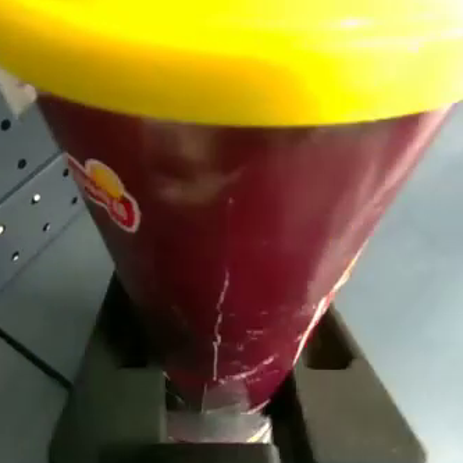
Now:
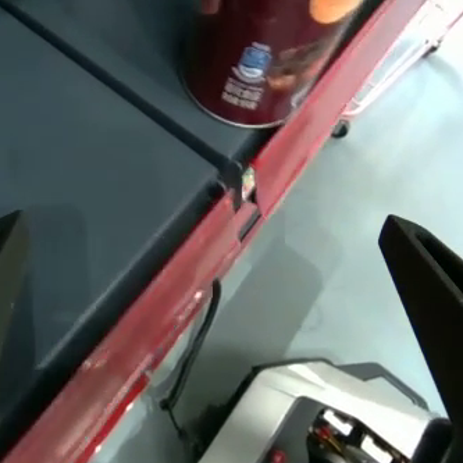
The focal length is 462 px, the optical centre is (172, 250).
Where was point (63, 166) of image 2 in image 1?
out of view
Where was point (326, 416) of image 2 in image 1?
out of view
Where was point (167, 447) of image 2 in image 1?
out of view
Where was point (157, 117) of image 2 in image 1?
out of view
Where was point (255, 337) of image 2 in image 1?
out of view
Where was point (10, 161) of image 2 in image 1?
out of view
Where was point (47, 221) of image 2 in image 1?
out of view
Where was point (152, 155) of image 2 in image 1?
out of view
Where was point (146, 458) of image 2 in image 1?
out of view
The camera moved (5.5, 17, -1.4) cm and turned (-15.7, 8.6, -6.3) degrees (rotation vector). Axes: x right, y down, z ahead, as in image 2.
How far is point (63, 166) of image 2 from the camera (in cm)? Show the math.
Match in image 1: out of view, so can't triangulate
Estimated depth ≈ 20.9 cm
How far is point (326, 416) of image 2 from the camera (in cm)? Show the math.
Match in image 1: out of view, so can't triangulate
Estimated depth ≈ 95.4 cm
